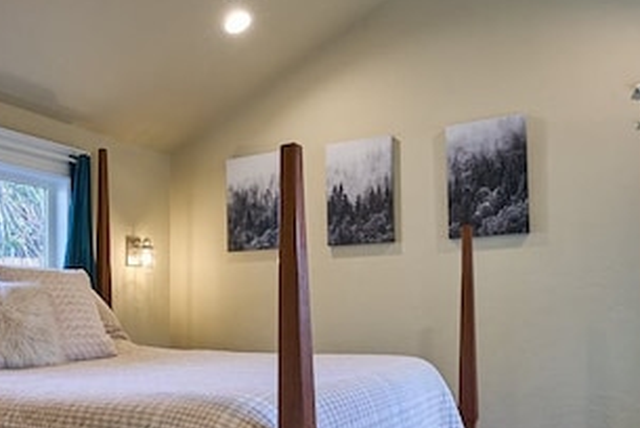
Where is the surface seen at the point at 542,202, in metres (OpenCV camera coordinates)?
(1.16, -0.04, 3.37)

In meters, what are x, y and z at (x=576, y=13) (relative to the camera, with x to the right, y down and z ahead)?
(1.30, -1.00, 3.45)

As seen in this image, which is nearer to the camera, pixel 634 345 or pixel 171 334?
pixel 634 345

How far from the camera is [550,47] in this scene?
3485 mm

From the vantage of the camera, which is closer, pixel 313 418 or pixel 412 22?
pixel 313 418

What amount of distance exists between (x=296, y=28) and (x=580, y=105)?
1.65m

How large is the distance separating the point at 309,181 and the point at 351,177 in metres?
0.29

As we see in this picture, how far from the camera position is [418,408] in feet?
7.23

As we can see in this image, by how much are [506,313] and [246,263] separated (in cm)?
171

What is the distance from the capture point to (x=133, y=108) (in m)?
3.84

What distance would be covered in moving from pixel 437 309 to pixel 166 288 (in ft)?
6.40

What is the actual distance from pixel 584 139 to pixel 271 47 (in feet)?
6.11

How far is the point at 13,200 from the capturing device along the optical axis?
11.0ft

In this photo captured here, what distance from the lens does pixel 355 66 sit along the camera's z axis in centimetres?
399

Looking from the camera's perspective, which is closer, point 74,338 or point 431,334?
point 74,338

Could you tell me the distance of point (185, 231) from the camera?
173 inches

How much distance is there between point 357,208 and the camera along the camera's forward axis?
3.78 meters

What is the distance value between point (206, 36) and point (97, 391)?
2414 millimetres

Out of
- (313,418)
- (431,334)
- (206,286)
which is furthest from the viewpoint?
(206,286)

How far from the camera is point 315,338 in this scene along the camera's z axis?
3.83 meters

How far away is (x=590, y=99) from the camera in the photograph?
336cm

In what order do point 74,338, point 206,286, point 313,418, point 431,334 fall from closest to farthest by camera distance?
point 313,418 < point 74,338 < point 431,334 < point 206,286

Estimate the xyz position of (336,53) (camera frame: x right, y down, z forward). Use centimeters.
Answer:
(9, -98, 406)
